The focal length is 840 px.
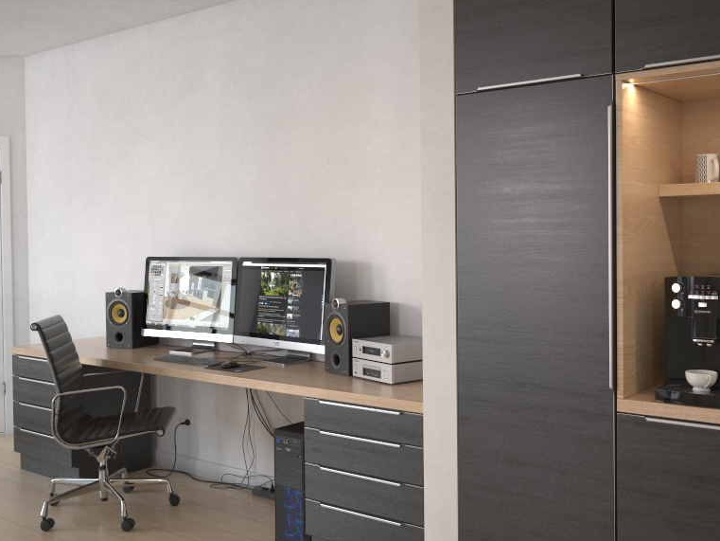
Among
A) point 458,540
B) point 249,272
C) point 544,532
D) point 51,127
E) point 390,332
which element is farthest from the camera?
point 51,127

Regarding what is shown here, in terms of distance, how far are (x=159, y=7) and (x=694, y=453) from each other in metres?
3.69

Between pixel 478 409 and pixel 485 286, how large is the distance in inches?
17.7

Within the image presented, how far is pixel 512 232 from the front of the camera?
2937 mm

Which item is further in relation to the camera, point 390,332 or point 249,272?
point 249,272

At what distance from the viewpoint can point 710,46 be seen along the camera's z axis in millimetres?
2497

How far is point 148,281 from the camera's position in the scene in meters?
4.92

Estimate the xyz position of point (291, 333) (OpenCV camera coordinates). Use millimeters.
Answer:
(-340, 316, 4204)

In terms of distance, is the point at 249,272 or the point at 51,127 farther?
the point at 51,127

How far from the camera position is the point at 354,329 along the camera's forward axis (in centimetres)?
384

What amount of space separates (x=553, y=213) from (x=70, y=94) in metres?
3.96

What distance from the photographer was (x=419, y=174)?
12.8 feet

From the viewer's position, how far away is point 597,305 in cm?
275

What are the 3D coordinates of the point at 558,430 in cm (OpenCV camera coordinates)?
(68, 54, 286)

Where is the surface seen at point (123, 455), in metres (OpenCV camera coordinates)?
(-1.40, 1.09, 4.98)

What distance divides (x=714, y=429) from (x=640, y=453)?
0.25 m

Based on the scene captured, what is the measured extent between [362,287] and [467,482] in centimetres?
131

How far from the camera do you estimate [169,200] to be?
504 cm

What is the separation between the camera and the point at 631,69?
104 inches

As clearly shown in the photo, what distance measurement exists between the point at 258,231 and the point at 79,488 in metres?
1.58

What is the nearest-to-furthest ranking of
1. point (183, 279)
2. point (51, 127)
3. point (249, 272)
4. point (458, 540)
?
1. point (458, 540)
2. point (249, 272)
3. point (183, 279)
4. point (51, 127)

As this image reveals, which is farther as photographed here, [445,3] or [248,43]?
[248,43]

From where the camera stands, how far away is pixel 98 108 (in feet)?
17.9
